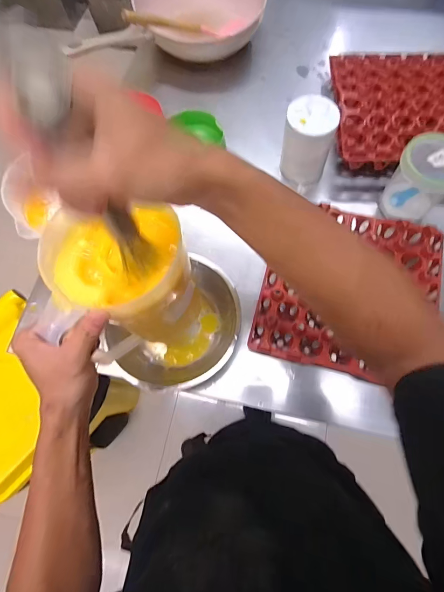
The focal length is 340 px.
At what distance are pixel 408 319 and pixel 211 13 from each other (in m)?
0.947

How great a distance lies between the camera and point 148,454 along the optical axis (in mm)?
1322

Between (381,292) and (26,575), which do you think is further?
(26,575)

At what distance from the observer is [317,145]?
601 millimetres

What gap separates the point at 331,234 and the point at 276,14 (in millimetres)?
880

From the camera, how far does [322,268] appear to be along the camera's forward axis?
23.4cm

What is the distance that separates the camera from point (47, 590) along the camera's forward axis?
0.318 m

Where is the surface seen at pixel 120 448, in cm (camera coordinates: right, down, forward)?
(-38.4, 58.1, 133.3)

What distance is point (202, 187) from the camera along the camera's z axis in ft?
0.666

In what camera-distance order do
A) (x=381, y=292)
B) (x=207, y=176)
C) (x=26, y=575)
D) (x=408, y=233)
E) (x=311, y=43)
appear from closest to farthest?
(x=207, y=176), (x=381, y=292), (x=26, y=575), (x=408, y=233), (x=311, y=43)

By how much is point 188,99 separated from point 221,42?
0.478 feet

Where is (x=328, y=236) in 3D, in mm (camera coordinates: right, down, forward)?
(73, -41, 224)

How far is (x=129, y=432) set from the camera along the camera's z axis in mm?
1344

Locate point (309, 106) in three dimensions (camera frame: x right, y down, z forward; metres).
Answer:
(0.152, -0.327, 0.559)

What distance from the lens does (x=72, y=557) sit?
33.5 cm

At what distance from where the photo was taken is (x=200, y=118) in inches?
26.14

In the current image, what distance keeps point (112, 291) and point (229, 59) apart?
29.64 inches

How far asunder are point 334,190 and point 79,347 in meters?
0.604

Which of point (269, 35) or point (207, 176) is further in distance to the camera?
point (269, 35)

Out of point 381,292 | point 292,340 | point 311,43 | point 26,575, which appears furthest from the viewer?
point 311,43

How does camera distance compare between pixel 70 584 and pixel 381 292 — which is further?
pixel 70 584

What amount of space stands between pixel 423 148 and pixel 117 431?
4.369ft

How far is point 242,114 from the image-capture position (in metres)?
0.813
